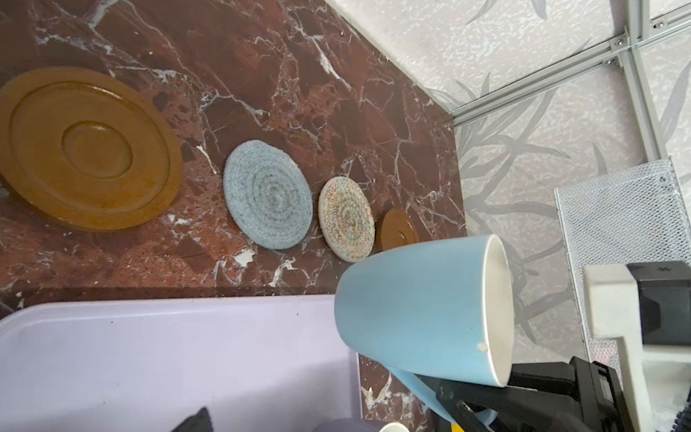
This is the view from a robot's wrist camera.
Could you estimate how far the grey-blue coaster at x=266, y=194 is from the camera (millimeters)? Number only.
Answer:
370
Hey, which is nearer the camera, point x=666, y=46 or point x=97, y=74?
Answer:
point x=97, y=74
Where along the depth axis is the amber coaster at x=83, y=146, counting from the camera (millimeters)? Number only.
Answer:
263
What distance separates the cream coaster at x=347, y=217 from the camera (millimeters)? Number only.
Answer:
458
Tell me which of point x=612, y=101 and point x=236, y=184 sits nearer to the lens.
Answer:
point x=236, y=184
